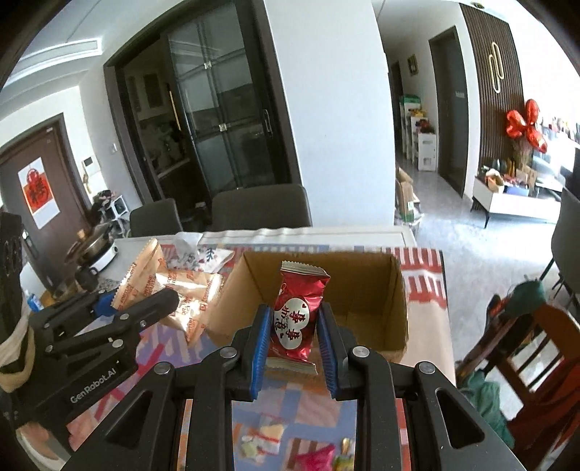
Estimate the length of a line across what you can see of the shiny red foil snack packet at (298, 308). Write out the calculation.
Real span ≈ 5.2 cm
Edges: (288, 359), (307, 264)
Span in pixels = √((307 - 288)² + (359 - 264)²) = 97 px
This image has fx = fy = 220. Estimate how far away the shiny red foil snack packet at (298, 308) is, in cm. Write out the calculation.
Distance = focal length · real span / span in pixels = 220 · 5.2 / 97 = 11.8 cm
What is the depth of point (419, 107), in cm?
272.7
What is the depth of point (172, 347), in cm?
38.6
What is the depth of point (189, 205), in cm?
240.2
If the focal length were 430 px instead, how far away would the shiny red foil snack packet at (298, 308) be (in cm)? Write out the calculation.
Distance = focal length · real span / span in pixels = 430 · 5.2 / 97 = 23.1 cm
